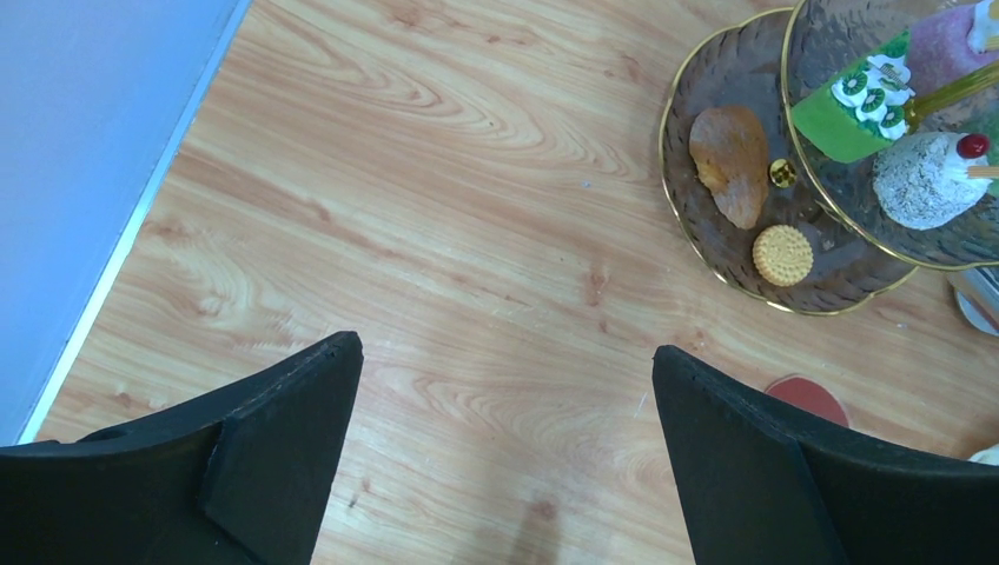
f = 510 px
Suppose a grasp at the current spot misses the green cake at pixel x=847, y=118. Seen from the camera, which side of the green cake did the empty grasp land on, right or left?
A. left
B. right
A

If every pixel's x is replaced by image width minus x, does the red cherry at pixel x=972, y=146 then sit to the left or right of the brown pastry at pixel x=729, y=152?
A. right
B. left
B

Suppose the red cherry at pixel x=972, y=146 stays put and the brown pastry gets nudged toward it. Seen from the camera, does the brown pastry slide left or right?
A. left
B. right
B

